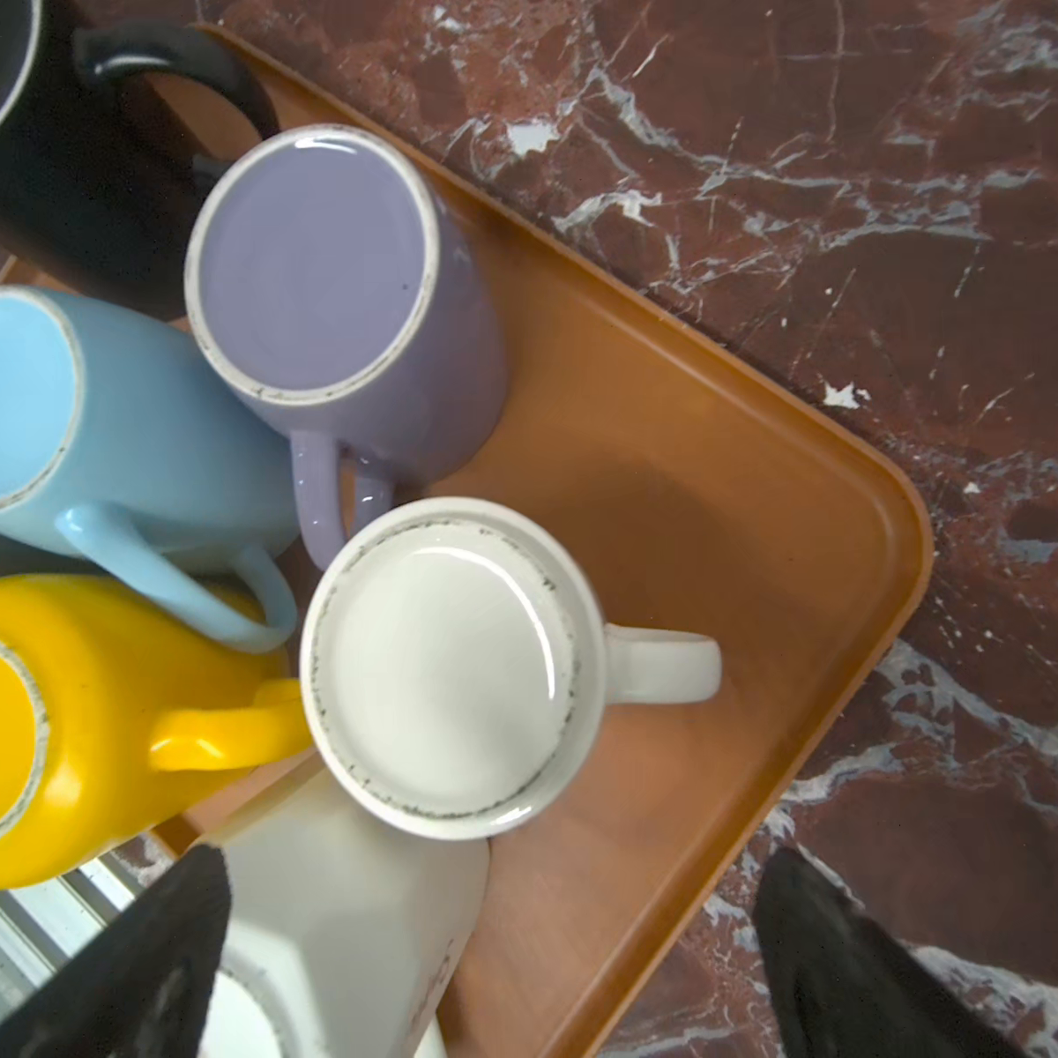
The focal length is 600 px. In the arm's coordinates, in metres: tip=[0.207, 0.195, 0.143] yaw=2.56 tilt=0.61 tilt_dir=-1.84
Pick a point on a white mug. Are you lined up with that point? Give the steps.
White mug: at (443, 668)
Where the gripper would land, going straight down: (519, 782)
Gap right in the picture: about -0.019 m
Gap up in the picture: about 0.025 m
Picture right, in the arm's axes = (cos(yaw), sin(yaw)) = (cos(2.56), sin(2.56)) = (-0.836, 0.549)
Picture up, in the arm's axes = (-sin(yaw), cos(yaw)) = (-0.549, -0.836)
Move = gap right * picture right + gap up * picture up = -0.019 * (-0.836, 0.549) + 0.025 * (-0.549, -0.836) = (0.002, -0.031) m
Goal = tip + move = (0.207, 0.195) + (0.002, -0.031) = (0.209, 0.164) m
Distance to move = sqrt(0.002^2 + (-0.031)^2) = 0.031 m
Lined up (within 0.02 m)? 0.031 >= 0.02, so no
